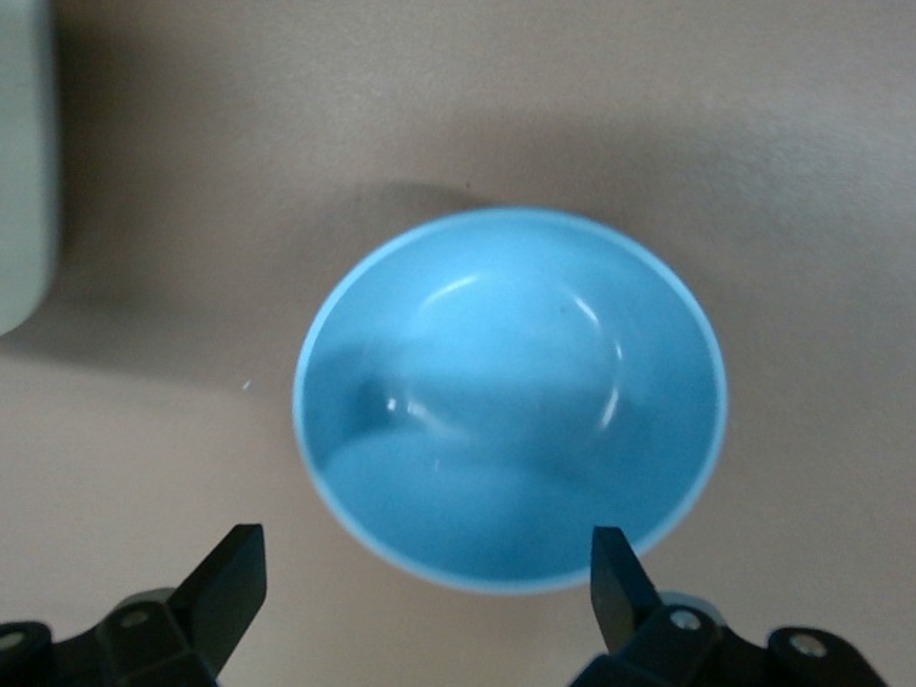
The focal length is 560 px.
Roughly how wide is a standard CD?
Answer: A standard CD is about 12 centimetres across.
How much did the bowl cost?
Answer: I can't tell what the bowl cost from a photo.
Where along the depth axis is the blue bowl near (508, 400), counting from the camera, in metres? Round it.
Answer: 0.21 m
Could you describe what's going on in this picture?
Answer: A round blue bowl sits on a plain beige-grey surface, seen from above. Two black gripper fingers reach in from the bottom of the view, and part of a pale, rounded object shows at the left edge. Soft shadows fall across the surface and into the bowl.
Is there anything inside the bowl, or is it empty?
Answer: It looks empty.
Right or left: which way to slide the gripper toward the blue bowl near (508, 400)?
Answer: Right
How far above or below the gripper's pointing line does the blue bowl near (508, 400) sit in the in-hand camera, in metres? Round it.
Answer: Up 0.04 m
